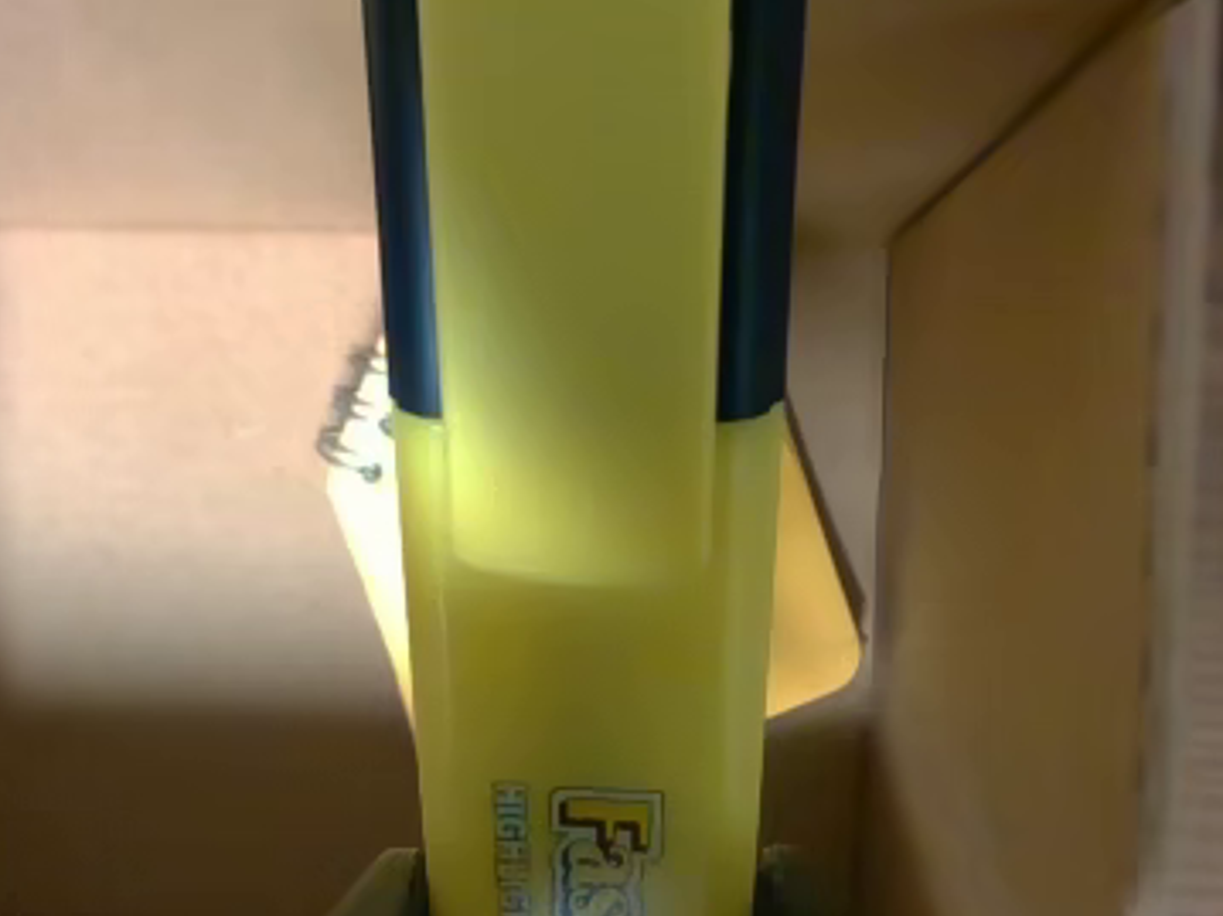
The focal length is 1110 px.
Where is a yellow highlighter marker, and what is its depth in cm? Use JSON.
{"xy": [577, 607], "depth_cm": 6.8}
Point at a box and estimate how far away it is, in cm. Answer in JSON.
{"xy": [86, 434], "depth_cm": 20.2}
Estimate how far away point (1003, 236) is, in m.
0.139
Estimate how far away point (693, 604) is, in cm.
6.8
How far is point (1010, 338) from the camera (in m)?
0.136
